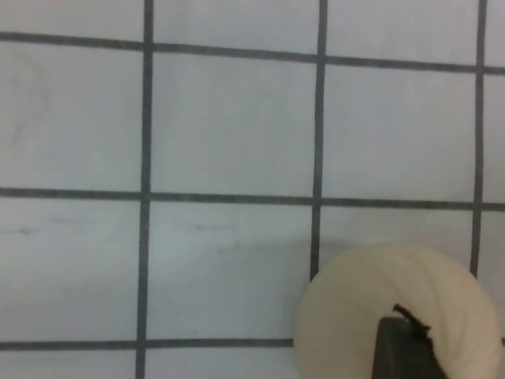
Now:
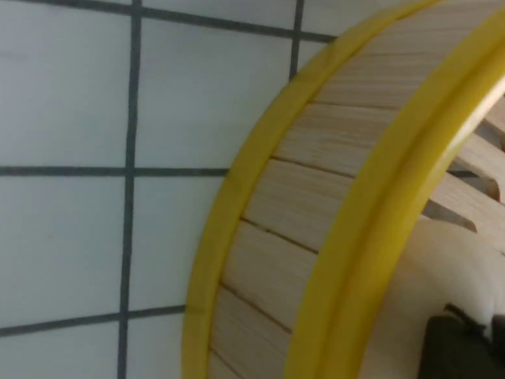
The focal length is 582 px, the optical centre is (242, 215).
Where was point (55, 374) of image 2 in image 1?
out of view
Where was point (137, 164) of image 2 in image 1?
hidden
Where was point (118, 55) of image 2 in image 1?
[462, 243]
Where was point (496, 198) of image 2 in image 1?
out of view
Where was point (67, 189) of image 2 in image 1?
hidden
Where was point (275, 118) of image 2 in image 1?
out of view
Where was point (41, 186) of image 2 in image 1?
hidden
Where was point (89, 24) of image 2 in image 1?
[440, 221]
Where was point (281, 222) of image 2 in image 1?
out of view
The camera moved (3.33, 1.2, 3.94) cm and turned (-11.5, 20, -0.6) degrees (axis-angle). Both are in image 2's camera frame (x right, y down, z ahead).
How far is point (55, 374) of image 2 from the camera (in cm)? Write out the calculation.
Same point in image 1: out of view, so can't triangulate
Depth ≈ 15.4 cm
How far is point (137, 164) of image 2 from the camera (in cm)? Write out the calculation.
Same point in image 1: hidden, so can't triangulate
Depth ≈ 15.4 cm
